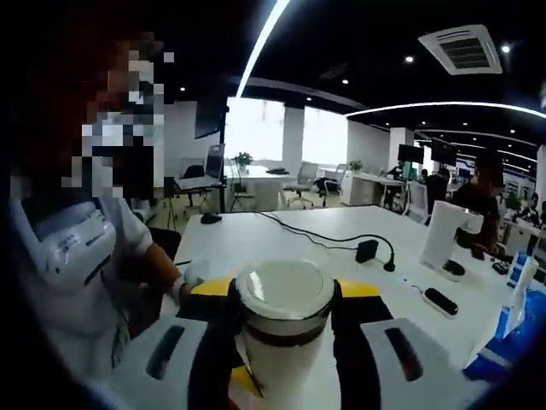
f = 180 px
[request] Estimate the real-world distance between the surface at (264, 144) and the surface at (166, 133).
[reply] Close to 9.0 feet.
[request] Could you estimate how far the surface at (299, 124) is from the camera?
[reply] The depth is 16.9 feet.
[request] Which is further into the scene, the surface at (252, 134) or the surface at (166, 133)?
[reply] It would be the surface at (252, 134).
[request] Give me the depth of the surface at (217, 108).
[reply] Maybe 3.1 feet.
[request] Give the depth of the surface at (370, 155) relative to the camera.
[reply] Around 18.5 feet.
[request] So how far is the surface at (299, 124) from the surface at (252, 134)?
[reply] The distance is about 4.9 feet.
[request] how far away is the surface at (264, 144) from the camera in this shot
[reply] 16.2 feet, roughly.
